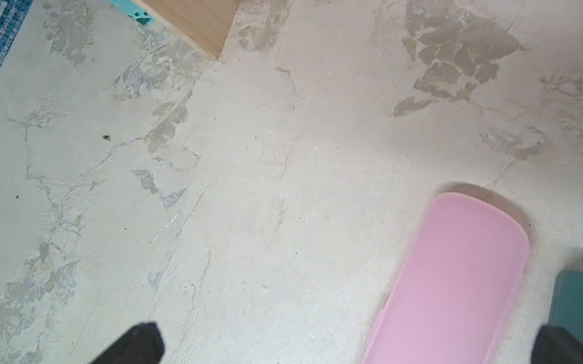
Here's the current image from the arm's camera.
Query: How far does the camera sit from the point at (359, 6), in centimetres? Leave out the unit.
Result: 37.1
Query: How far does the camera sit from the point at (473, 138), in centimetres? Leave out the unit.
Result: 30.1
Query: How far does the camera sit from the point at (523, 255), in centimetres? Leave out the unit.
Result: 27.1
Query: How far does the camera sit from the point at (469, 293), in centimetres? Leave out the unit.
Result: 28.4
